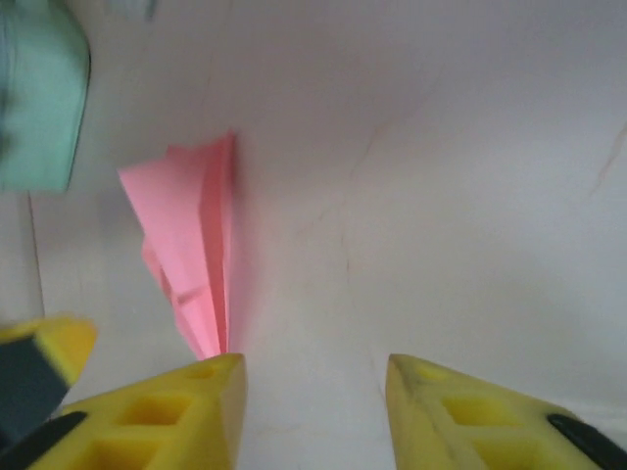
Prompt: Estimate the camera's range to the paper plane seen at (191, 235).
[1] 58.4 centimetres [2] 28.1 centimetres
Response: [2]

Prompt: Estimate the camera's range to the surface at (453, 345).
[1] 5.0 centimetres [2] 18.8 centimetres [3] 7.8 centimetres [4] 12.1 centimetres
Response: [2]

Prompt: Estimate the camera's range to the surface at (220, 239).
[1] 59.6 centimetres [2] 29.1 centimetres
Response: [2]

